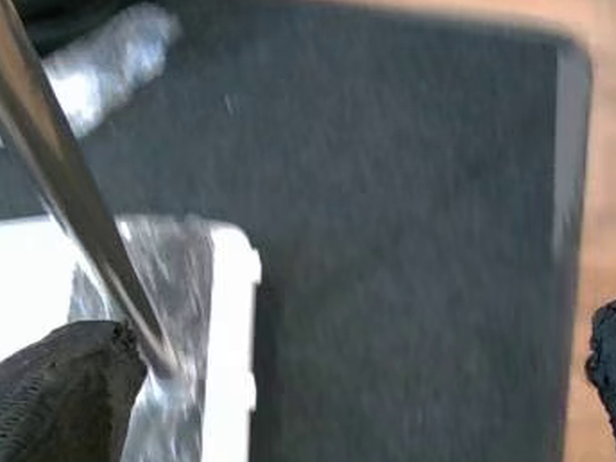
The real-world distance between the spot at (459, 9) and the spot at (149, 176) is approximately 33.1 centimeters.
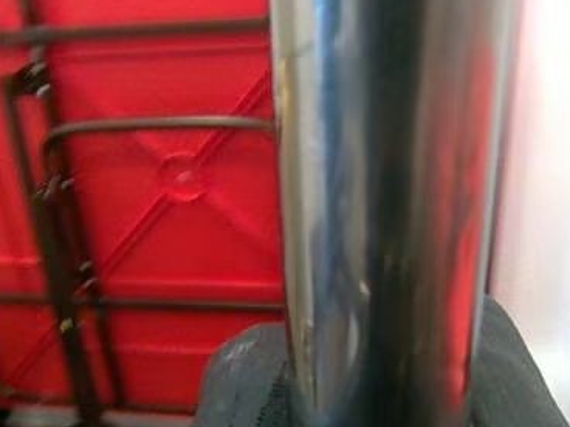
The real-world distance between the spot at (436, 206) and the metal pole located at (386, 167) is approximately 0.8 centimeters.
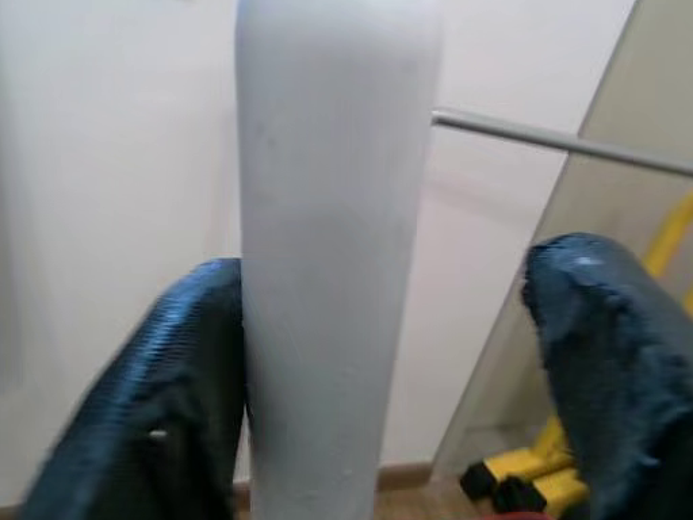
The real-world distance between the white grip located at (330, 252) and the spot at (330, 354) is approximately 1.5 centimeters.
